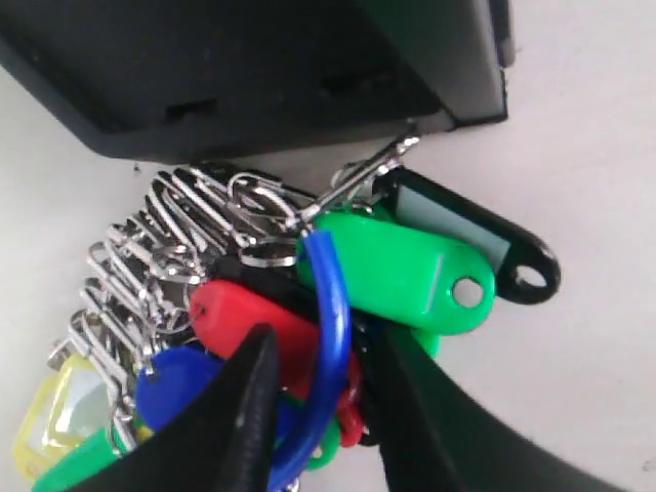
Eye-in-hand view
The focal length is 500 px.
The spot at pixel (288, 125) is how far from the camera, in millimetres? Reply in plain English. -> It's about 124 mm away.
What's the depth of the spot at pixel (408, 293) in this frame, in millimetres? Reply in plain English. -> 115 mm, roughly.
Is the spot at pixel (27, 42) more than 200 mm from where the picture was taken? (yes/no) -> No
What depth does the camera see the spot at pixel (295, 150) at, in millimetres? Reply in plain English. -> Close to 145 mm.
